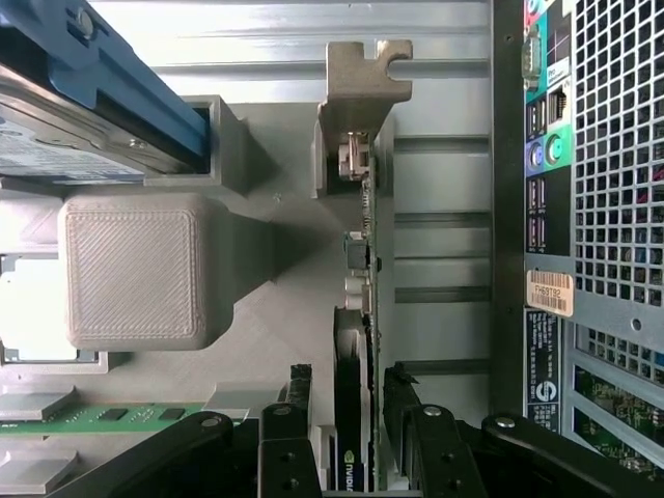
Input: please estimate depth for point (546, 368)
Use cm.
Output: 20.3cm
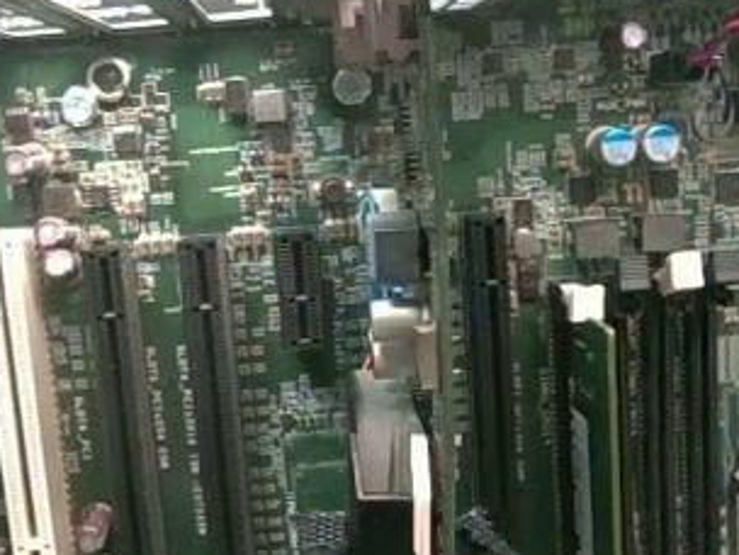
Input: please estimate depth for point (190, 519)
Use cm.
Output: 21.9cm
